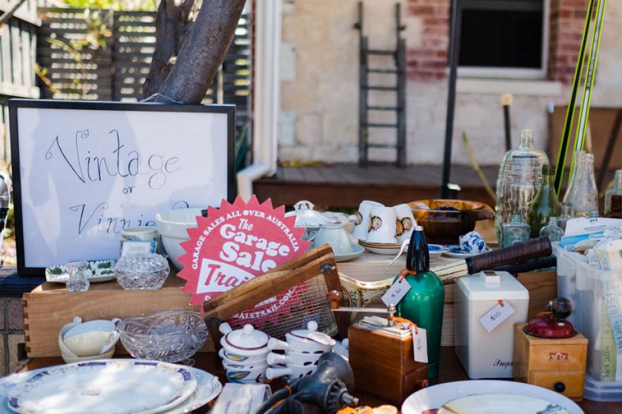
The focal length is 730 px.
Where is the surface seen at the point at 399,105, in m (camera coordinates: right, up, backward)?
(0.72, 0.82, -5.86)

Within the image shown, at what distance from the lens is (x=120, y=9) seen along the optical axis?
8345mm

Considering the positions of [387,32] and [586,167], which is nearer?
[586,167]

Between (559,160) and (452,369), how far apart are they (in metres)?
0.92

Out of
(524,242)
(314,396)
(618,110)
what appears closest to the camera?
(314,396)

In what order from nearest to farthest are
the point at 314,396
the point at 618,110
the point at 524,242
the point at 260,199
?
the point at 314,396 → the point at 524,242 → the point at 260,199 → the point at 618,110

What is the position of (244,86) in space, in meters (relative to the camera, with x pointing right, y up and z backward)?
(-0.64, 1.17, -7.04)

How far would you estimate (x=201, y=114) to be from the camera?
192 centimetres

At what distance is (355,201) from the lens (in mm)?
4798

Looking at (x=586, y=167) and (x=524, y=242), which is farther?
(x=586, y=167)

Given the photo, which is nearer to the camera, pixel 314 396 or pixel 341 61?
pixel 314 396

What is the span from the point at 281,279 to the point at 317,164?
450 centimetres

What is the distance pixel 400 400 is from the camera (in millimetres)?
1333

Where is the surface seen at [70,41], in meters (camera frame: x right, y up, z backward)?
(-2.35, 1.62, -7.24)

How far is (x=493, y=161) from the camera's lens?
6066mm

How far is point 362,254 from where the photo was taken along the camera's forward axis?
1.80 meters

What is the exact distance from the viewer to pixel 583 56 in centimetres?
213

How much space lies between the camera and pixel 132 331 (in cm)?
152

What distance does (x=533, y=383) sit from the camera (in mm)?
1347

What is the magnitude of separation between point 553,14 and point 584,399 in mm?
5202

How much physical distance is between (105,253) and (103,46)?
5748 millimetres

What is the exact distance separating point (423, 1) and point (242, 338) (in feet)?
16.3

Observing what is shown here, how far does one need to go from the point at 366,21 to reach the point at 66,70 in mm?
3180
